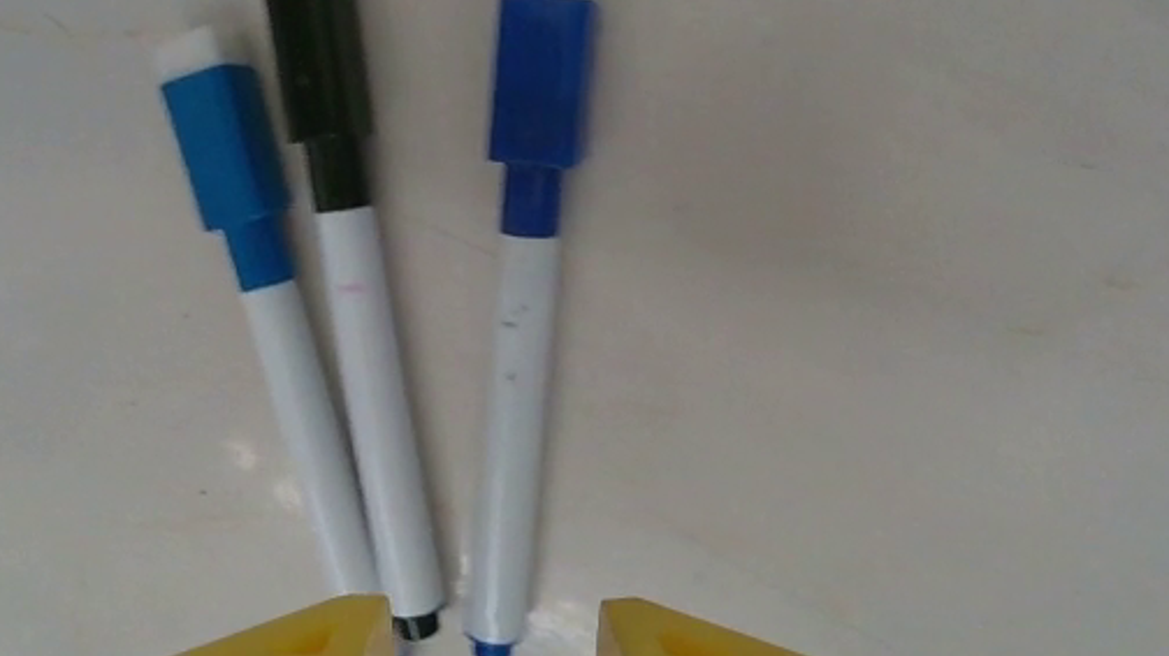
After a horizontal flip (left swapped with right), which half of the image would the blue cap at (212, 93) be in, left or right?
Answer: right
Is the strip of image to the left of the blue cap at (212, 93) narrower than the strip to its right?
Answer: yes
